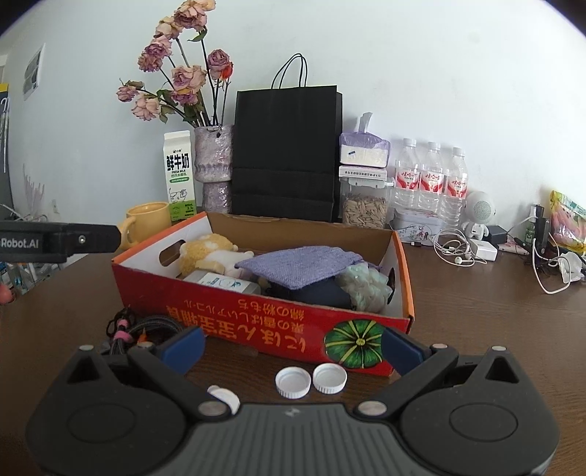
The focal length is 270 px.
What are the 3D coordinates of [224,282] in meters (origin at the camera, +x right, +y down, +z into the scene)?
(-0.077, 0.020, 0.297)

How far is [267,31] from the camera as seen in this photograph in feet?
1.791

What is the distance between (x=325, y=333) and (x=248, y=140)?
532 millimetres

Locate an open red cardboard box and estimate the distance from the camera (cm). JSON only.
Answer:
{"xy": [256, 326], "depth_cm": 24.1}

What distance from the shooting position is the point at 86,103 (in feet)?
2.620

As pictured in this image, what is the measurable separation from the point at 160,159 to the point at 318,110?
0.584 m

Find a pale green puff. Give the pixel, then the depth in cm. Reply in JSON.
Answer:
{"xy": [364, 285], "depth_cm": 28.5}

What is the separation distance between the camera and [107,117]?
2.618 feet

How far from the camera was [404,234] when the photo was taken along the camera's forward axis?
545mm

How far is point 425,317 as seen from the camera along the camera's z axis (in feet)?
1.033

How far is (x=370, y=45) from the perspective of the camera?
49.9cm

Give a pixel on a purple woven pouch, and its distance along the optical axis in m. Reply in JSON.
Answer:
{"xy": [300, 265], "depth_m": 0.303}

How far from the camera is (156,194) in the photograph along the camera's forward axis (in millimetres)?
868

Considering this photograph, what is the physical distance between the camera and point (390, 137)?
0.591 metres

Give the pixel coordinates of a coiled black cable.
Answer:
[146,327]

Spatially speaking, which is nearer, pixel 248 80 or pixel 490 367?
pixel 490 367

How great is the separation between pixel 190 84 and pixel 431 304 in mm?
640

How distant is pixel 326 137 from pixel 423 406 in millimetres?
570

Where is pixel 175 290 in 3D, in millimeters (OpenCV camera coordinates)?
(-117, 26, 252)

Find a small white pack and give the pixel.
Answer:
[219, 282]

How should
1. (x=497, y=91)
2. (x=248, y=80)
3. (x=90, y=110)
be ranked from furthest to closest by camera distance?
(x=90, y=110) → (x=248, y=80) → (x=497, y=91)

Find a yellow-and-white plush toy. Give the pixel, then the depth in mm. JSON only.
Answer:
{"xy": [208, 252], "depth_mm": 352}

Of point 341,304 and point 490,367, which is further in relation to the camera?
point 341,304
